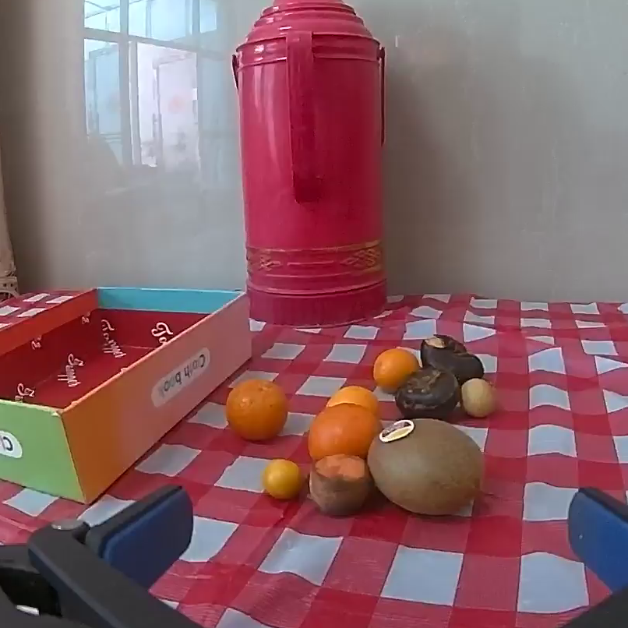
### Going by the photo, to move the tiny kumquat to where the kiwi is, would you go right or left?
right

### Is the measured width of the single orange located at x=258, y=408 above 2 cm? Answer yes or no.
yes

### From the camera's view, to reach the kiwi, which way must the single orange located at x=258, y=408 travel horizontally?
right

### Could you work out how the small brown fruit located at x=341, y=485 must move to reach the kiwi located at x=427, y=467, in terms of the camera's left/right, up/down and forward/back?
3.9 cm to the right, 1.0 cm up and 0.6 cm back

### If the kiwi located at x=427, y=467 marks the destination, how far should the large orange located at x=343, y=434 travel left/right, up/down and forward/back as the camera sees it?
4.0 cm to the right, 1.1 cm down and 3.2 cm back

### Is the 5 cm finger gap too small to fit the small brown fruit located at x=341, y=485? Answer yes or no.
no

